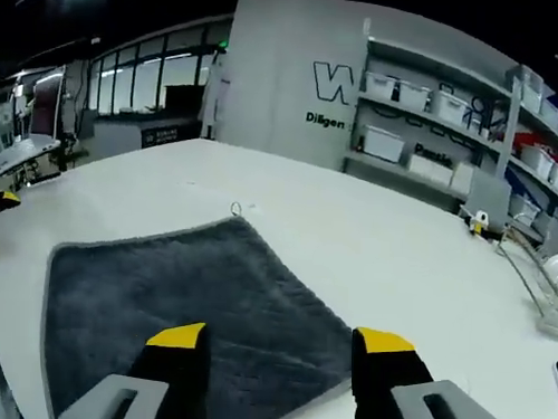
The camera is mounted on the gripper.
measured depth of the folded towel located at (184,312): 247 millimeters
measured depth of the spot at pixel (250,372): 181 millimeters
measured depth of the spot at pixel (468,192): 1731 millimeters
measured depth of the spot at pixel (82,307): 197 millimeters
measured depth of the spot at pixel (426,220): 705 millimeters
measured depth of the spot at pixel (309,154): 2717 millimeters
